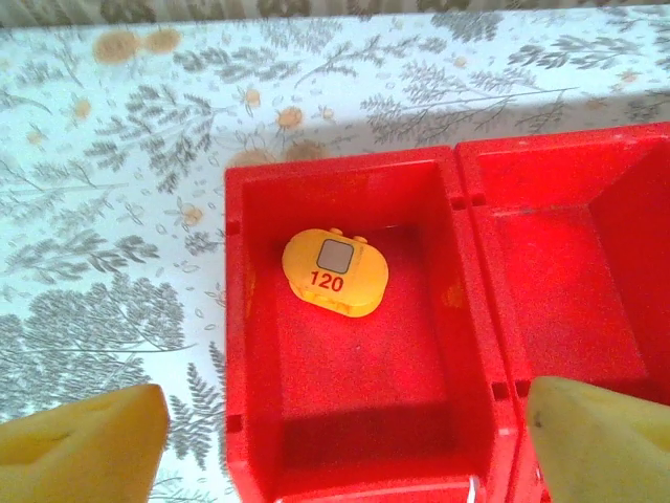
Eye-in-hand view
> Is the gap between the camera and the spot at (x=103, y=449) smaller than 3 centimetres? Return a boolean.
False
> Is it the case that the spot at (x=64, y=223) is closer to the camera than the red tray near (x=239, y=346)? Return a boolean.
False
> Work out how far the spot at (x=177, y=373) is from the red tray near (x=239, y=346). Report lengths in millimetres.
100 millimetres.
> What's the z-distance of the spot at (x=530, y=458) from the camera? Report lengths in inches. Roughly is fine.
7 inches.
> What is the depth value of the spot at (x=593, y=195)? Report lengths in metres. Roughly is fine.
0.27 metres.
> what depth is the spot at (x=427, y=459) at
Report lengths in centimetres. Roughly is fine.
22 centimetres.
